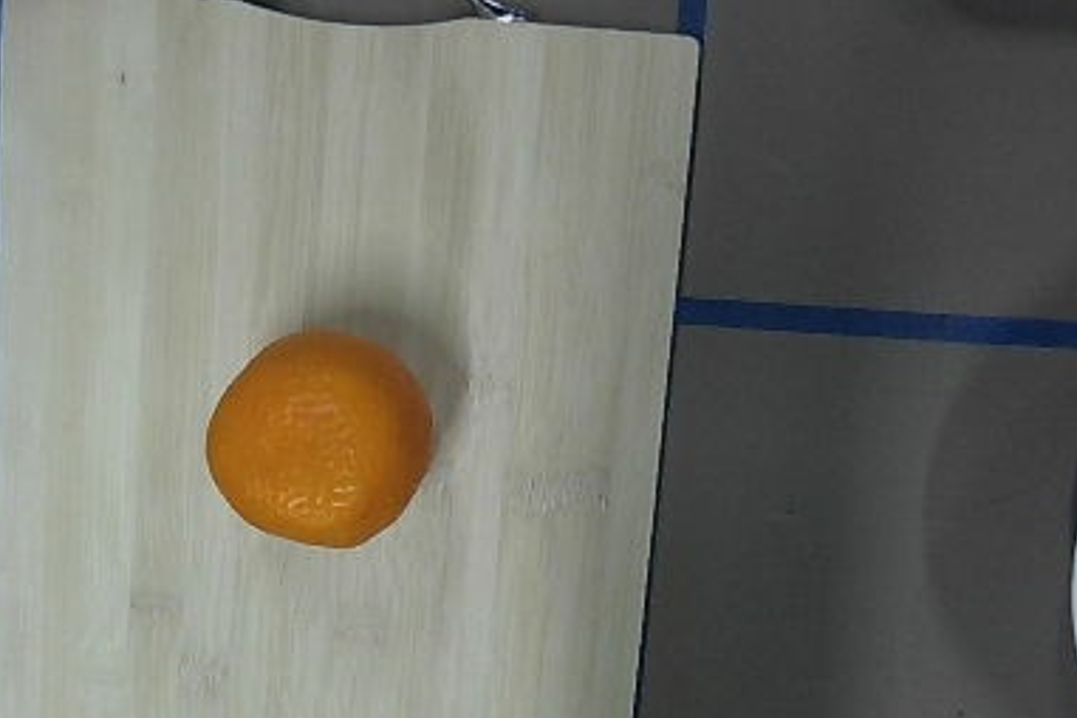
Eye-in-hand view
Could a parallel gripper set to 40 millimetres close around the orange?
no
Need depth of the orange from the camera. (Unit: millimeters) No need to be exact.
403
